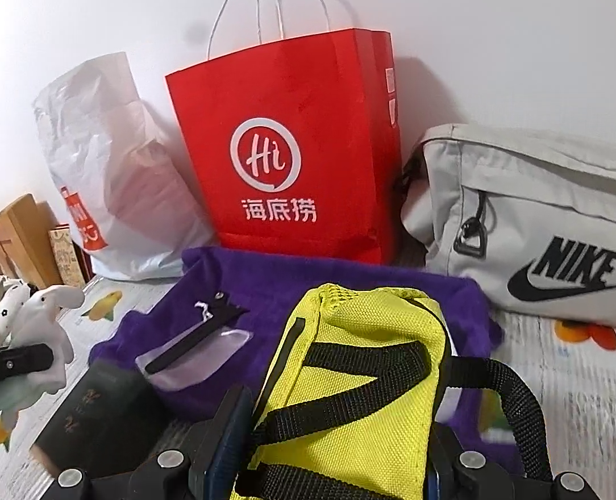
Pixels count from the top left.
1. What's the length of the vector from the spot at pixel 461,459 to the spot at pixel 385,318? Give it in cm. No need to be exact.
6 centimetres
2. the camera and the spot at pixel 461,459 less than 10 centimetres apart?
yes
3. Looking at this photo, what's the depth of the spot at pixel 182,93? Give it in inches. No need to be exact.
14 inches
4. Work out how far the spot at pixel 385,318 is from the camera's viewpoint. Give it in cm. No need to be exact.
11 centimetres
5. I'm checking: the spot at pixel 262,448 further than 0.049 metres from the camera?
yes
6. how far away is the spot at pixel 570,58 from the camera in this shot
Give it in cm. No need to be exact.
27 centimetres
